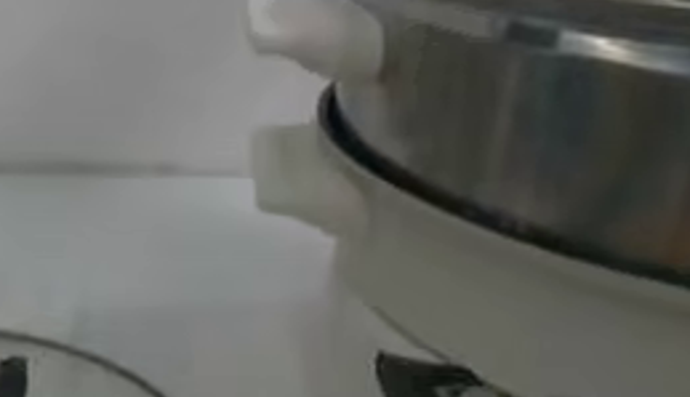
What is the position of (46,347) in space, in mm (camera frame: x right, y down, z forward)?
(-153, 77, 434)

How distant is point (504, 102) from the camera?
10.45 inches

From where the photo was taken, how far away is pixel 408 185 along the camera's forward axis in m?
0.296

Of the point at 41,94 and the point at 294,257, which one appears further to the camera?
the point at 41,94

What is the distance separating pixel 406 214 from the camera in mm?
297

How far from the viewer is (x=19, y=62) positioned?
2.042ft

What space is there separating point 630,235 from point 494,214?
38mm

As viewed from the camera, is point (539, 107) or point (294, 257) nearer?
point (539, 107)

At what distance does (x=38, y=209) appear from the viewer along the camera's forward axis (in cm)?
58.8

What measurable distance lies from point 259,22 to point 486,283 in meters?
0.117

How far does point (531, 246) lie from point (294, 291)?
0.278 m

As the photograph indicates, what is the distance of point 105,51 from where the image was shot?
635 millimetres

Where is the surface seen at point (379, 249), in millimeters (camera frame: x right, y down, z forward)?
(11, 18, 320)

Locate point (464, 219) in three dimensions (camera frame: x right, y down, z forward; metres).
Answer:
(0.034, 0.006, 0.278)

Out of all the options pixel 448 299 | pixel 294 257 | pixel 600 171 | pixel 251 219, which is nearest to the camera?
pixel 600 171

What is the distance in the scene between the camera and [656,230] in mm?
254

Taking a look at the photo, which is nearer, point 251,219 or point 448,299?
point 448,299

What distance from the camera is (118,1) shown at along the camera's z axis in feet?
2.044

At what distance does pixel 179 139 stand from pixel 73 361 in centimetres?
27.7

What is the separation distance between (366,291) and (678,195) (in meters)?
0.124

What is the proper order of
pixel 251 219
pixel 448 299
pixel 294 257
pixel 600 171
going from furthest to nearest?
pixel 251 219 → pixel 294 257 → pixel 448 299 → pixel 600 171

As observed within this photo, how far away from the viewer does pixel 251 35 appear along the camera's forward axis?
306 millimetres

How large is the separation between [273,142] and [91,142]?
33.1 centimetres
